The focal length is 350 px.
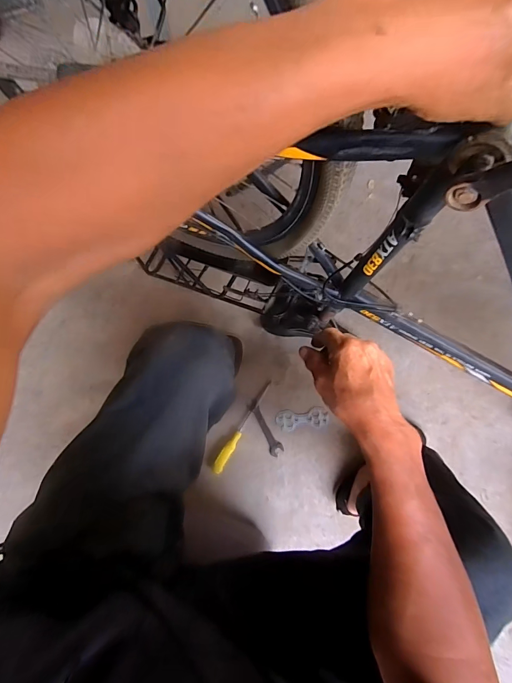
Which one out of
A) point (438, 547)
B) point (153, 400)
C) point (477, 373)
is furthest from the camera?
point (477, 373)

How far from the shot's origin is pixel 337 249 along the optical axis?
95.0cm

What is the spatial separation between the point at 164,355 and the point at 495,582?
38.8 centimetres

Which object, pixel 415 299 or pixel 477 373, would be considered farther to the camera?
pixel 415 299

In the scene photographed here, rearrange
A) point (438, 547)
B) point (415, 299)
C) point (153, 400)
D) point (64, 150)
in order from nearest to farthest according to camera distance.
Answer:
point (64, 150) < point (438, 547) < point (153, 400) < point (415, 299)

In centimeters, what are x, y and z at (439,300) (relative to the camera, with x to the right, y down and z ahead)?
(50.0, -10.8, 97.5)

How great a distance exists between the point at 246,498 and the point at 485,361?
57.1cm

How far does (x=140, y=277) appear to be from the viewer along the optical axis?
92.3cm

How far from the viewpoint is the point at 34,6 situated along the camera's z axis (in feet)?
3.518

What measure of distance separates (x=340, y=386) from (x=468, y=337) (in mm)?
759

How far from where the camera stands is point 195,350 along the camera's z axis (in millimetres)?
398

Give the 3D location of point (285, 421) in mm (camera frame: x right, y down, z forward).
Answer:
(69, 198, 845)

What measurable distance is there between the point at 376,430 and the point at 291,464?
54.7 cm

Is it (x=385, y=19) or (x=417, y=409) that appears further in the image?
(x=417, y=409)

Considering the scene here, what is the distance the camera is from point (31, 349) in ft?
2.867

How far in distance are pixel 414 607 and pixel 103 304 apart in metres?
0.895

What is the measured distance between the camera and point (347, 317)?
89.2cm

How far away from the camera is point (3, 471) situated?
833 millimetres

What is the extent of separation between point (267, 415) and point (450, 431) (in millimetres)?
437

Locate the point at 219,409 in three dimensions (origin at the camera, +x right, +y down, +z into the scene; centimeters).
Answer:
(-4.8, 9.1, 45.5)

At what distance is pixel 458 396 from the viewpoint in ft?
2.765

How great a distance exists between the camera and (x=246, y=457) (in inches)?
32.59

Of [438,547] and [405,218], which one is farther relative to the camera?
[405,218]
